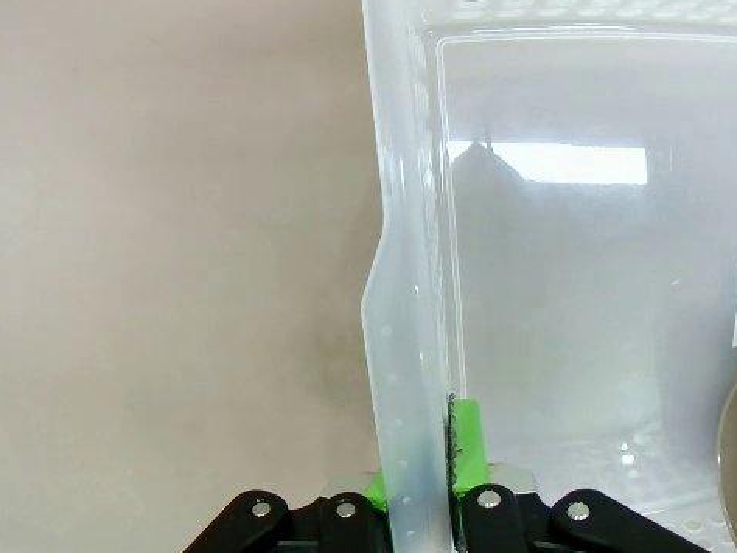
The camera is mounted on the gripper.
distance from the surface at (122, 123) to the surface at (210, 294): 71 millimeters
the surface at (58, 59) depth from viewpoint: 182 millimeters
the surface at (11, 117) depth value: 191 millimeters
measured depth of the surface at (122, 123): 187 millimeters
closer: the surface at (210, 294) or the surface at (736, 20): the surface at (736, 20)
more remote of the surface at (94, 365) and the surface at (101, 546): the surface at (101, 546)
